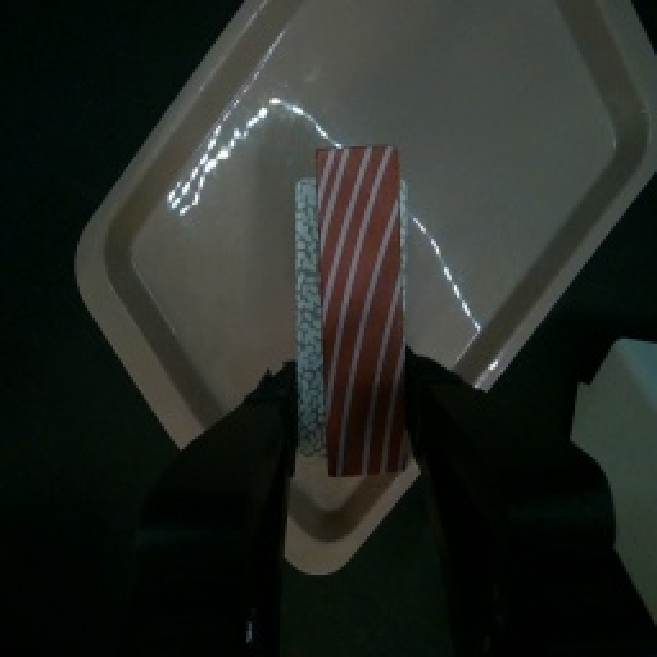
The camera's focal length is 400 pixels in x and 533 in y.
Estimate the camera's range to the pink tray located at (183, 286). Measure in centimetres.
19.2
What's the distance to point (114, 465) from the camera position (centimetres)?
19.4
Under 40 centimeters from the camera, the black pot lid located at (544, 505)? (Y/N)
can't see any black pot lid
